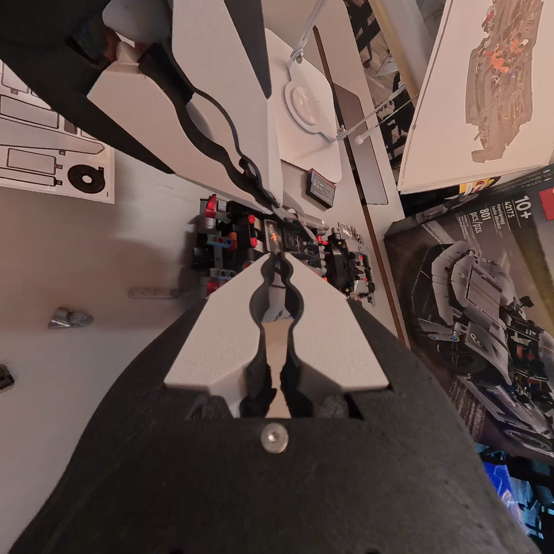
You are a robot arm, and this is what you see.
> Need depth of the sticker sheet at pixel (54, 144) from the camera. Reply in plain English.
The sticker sheet at pixel (54, 144) has a depth from the camera of 184 millimetres.
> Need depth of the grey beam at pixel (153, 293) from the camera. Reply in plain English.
The grey beam at pixel (153, 293) has a depth from the camera of 203 millimetres.
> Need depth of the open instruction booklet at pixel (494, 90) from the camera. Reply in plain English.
The open instruction booklet at pixel (494, 90) has a depth from the camera of 250 millimetres.
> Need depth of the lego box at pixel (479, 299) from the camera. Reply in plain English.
The lego box at pixel (479, 299) has a depth from the camera of 363 millimetres.
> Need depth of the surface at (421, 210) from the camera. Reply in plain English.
The surface at (421, 210) has a depth from the camera of 928 millimetres.
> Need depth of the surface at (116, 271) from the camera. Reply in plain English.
The surface at (116, 271) has a depth from the camera of 194 millimetres.
